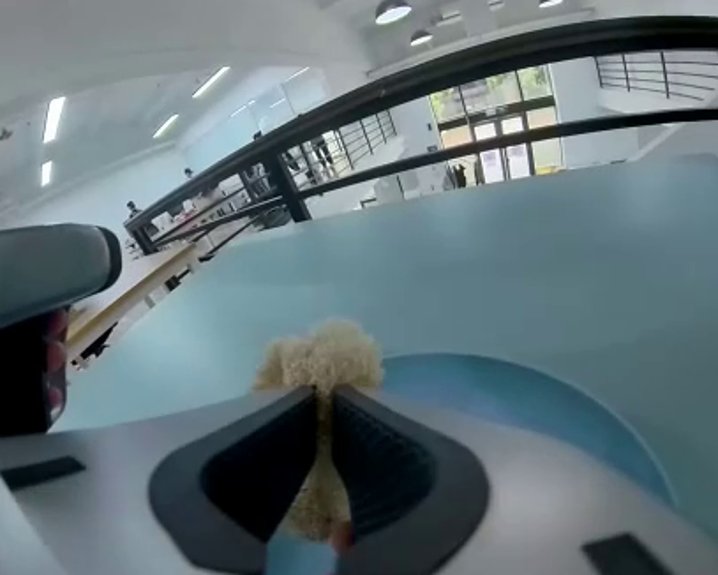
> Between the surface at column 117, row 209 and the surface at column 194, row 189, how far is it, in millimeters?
That's roughly 5364 millimeters.
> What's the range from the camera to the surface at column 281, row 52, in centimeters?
I'd say 283.2 centimeters.
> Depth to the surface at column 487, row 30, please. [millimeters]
Roughly 3904 millimeters from the viewpoint.
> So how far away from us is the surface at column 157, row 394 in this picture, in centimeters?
About 28.9 centimeters from the camera.
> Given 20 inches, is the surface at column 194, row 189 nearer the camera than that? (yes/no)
No.
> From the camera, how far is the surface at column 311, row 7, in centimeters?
333.1 centimeters, roughly.
